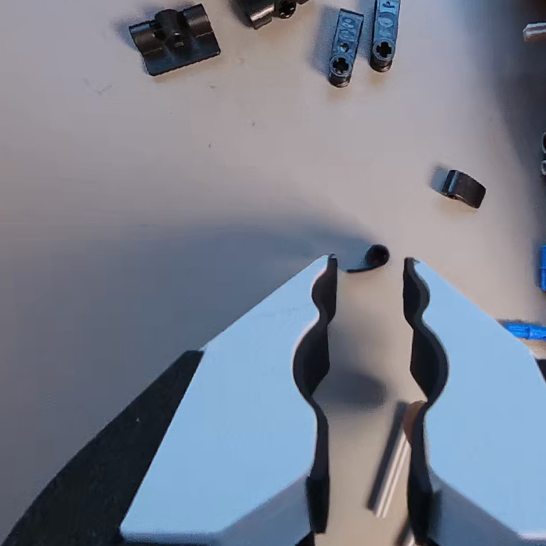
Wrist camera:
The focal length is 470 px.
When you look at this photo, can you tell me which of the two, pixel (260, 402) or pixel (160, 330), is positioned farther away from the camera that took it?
Pixel (160, 330).
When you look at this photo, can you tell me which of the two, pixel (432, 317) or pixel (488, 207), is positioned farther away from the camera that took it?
Pixel (488, 207).
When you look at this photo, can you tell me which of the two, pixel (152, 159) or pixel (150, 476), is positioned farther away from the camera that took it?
Pixel (152, 159).
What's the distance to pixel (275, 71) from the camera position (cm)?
Roughly 16.6 cm.
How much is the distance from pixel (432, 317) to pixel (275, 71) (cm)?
Roughly 10.6 cm.
